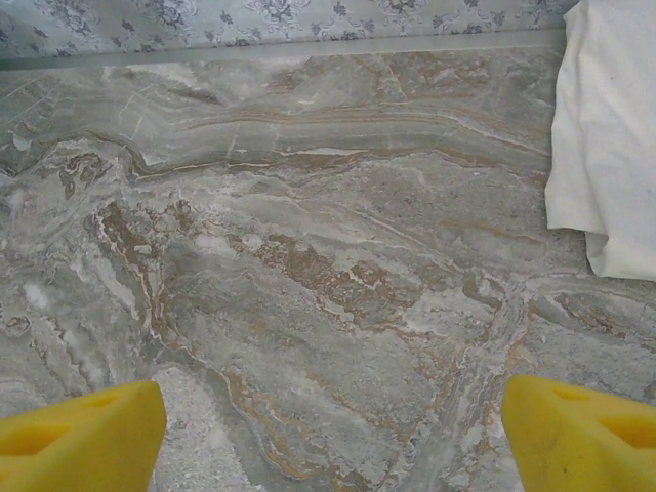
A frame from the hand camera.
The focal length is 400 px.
Give me the difference in range between the point at <42, 182> and the white t-shirt at <610, 133>, the first being farther. Reply in plain English.
By about 109 mm.
the depth at the point at <400, 65>? Reply in plain English.
I'd say 346 mm.
Can you measure the white t-shirt at <610, 133> to the point at <400, 65>? Reply in plain English.
Just about 171 mm.
what is distance of the point at <199, 343> to the camera
Reply in plain English.
278 mm or so.
Tell me the distance from the camera to the point at <76, 73>. Reply in plain English.
It's about 430 mm away.
